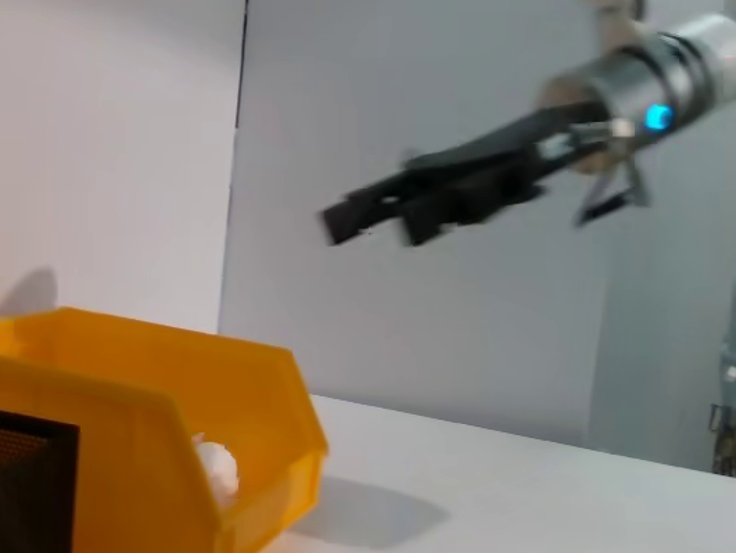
Of the trash can at pixel (135,478) and the surface at (266,115), the more distant from the viewpoint is the surface at (266,115).
The distance between the lens and the surface at (117,243) is 705 mm.
distance from the trash can at pixel (135,478) to the surface at (559,366) is roughly 509 mm
